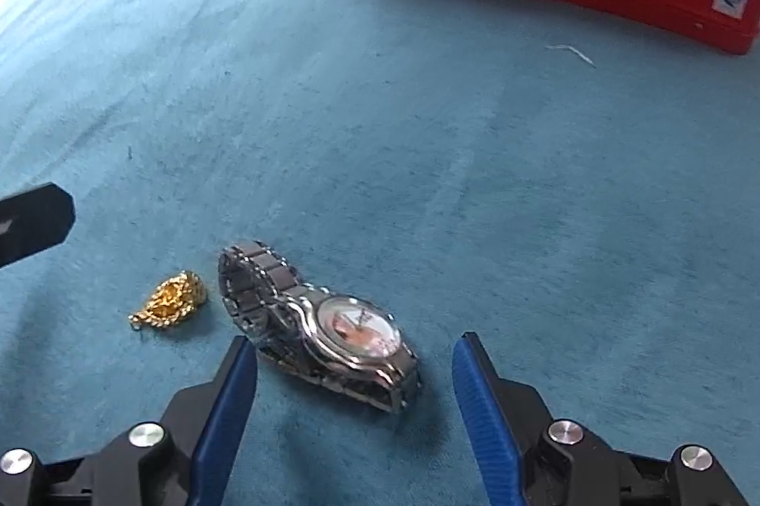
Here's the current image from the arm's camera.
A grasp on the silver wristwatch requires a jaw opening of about 2.6 centimeters.
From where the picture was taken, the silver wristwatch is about 11.8 centimeters away.
